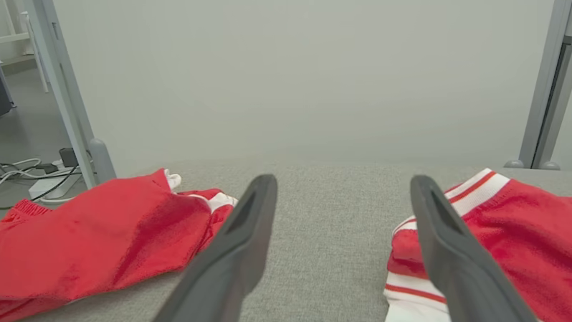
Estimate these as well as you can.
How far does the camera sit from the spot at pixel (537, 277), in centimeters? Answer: Approx. 17.9 cm
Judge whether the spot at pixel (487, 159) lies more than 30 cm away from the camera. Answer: Yes
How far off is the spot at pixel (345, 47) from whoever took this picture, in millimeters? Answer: Approx. 656 mm
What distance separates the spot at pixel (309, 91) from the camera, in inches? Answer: Approx. 28.3 in
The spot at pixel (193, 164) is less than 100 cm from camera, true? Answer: Yes
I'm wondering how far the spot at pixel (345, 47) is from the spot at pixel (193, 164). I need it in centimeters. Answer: Approx. 35.4 cm
